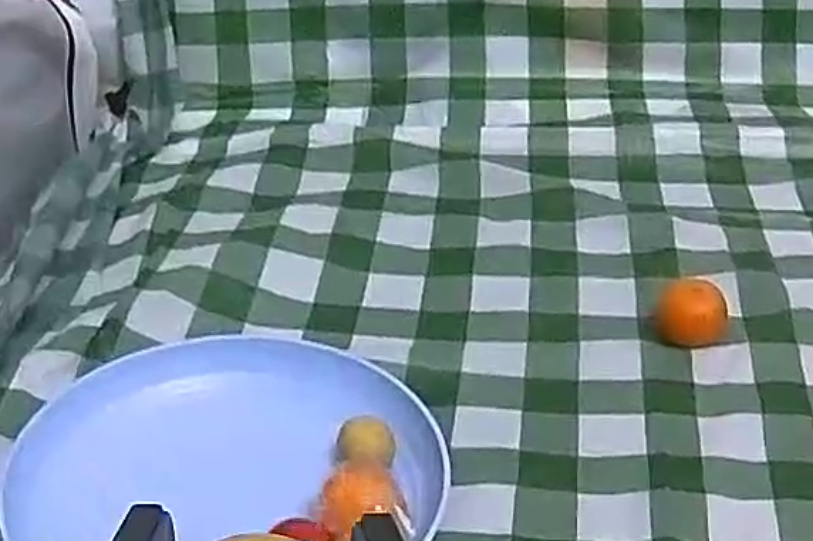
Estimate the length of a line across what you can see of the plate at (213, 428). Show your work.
Physical size: about 20.0 cm
Edges: (7, 465), (444, 437)
Apparent size = sqrt((444 - 7)^2 + (465 - 437)^2) = 438 px
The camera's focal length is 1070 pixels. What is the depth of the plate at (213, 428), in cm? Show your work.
Distance = focal length * physical size / apparent size = 1070 * 20.0 / 438 = 48.9 cm
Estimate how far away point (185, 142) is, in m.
0.801
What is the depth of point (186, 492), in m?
0.482
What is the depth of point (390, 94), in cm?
81.7
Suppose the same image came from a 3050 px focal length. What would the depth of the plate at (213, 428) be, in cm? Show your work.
Distance = focal length * physical size / apparent size = 3050 * 20.0 / 438 = 139.3 cm
